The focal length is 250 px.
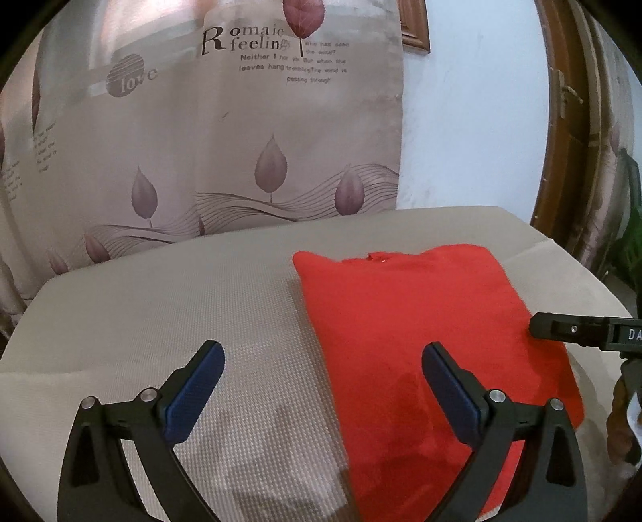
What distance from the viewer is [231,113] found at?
27.2 centimetres

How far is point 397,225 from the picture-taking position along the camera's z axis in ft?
1.321

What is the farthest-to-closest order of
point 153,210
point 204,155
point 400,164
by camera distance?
point 400,164 > point 153,210 > point 204,155

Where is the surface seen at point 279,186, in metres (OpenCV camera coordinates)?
(-0.068, -0.137, 0.377)

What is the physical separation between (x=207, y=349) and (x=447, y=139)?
0.520 metres

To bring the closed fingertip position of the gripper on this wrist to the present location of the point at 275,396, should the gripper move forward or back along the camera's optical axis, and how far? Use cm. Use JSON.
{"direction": "forward", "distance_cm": 4.2}

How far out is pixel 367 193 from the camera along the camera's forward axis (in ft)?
1.437

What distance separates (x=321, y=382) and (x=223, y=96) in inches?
13.86

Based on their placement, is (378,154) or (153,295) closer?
(153,295)

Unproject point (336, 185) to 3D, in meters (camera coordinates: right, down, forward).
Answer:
(0.026, -0.150, 0.412)

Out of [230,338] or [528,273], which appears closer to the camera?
[230,338]

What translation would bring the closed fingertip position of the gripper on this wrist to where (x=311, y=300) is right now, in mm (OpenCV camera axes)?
(-9, -11, 73)

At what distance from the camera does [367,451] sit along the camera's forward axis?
0.114 meters

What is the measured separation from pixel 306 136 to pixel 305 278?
23.9 centimetres

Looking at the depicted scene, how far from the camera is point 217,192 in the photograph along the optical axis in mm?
351

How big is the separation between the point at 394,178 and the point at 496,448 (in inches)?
17.85

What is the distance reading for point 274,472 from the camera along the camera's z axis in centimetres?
12.1

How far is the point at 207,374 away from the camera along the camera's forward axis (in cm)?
9.0

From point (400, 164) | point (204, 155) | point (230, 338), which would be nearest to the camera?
point (230, 338)

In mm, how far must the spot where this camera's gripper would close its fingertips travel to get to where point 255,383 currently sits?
93

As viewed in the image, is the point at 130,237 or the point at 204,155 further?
the point at 130,237

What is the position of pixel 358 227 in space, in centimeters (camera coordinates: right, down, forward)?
(6.0, -7.1, 39.7)

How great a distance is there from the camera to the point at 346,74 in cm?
29.3

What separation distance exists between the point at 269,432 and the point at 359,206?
400 millimetres

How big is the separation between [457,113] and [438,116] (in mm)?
53

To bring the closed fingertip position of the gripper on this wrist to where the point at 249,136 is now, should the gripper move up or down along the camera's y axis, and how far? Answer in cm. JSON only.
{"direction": "up", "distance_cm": 22.7}

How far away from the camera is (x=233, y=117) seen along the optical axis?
277mm
